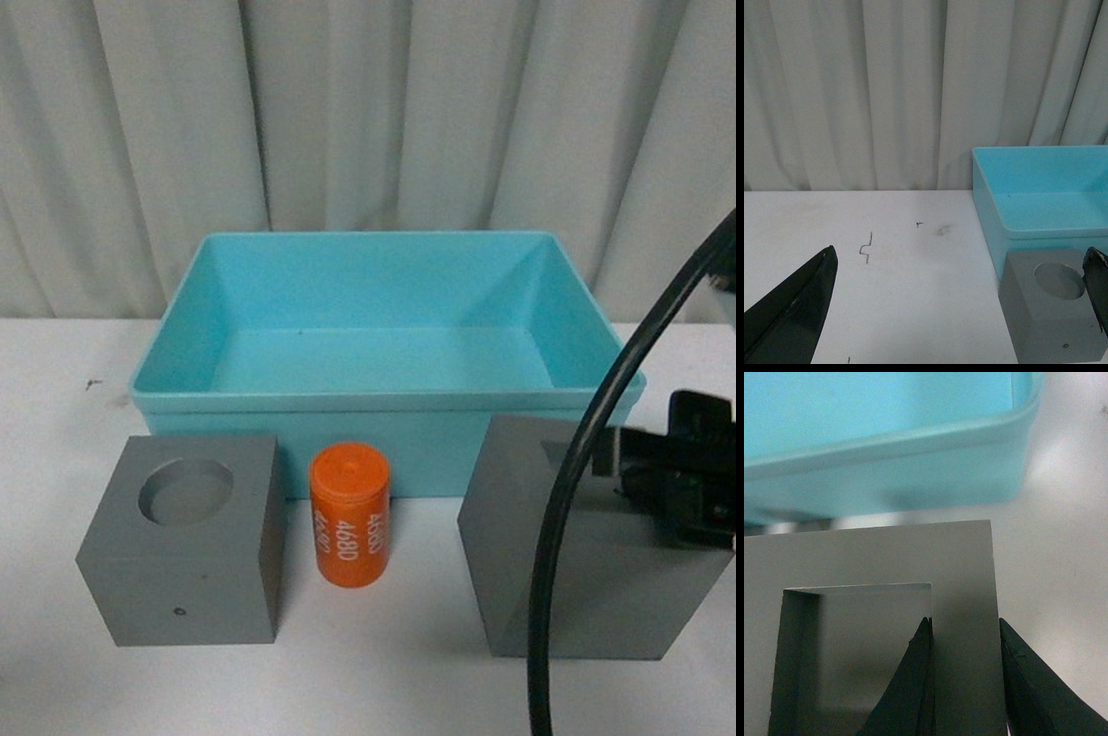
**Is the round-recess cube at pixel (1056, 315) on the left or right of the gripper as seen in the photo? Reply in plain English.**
My answer: right.

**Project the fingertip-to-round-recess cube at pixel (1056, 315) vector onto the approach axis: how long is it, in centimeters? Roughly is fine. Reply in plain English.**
10 cm in the pointing direction.

